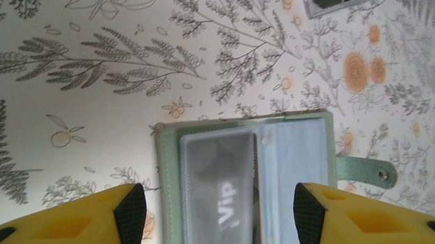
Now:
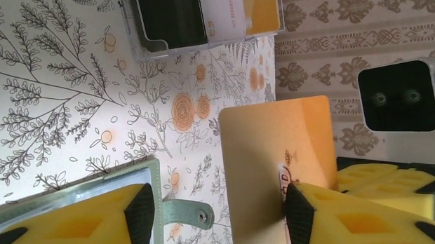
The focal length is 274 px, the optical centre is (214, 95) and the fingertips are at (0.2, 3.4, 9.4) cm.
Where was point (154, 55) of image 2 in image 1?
[326, 12]
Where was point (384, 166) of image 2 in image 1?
out of view
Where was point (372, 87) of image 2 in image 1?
out of view
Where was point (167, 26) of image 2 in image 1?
out of view
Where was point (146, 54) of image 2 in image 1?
[319, 11]
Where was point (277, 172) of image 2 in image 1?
out of view
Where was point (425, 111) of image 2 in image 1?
out of view
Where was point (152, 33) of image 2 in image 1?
out of view
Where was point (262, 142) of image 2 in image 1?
out of view
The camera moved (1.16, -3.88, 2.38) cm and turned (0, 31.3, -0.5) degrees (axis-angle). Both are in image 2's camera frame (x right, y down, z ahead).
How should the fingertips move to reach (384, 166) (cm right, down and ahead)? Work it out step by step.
Match in image 1: out of view, so can't triangulate
Depth ~ 14.5 cm
Right of the camera = (x - centre x) * depth / focal length = (384 - 214) * 14.5 / 274 = 9.0 cm
Down from the camera = (y - centre y) * depth / focal length = (166 - 95) * 14.5 / 274 = 3.8 cm
Offset = (right, down, depth) - fingertips = (9.0, 3.8, 14.5) - (0.2, 3.4, 9.4) = (8.8, 0.4, 5.1) cm
Would closing now pinch that exact spot? no
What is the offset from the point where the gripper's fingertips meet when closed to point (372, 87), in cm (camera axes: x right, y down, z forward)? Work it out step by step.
Match in image 1: out of view, so can't triangulate
Depth ~ 17.0 cm
Right of the camera = (x - centre x) * depth / focal length = (372 - 214) * 17.0 / 274 = 9.8 cm
Down from the camera = (y - centre y) * depth / focal length = (87 - 95) * 17.0 / 274 = -0.5 cm
Offset = (right, down, depth) - fingertips = (9.8, -0.5, 17.0) - (0.2, 3.4, 9.4) = (9.6, -3.9, 7.6) cm
Would closing now pinch that exact spot? no
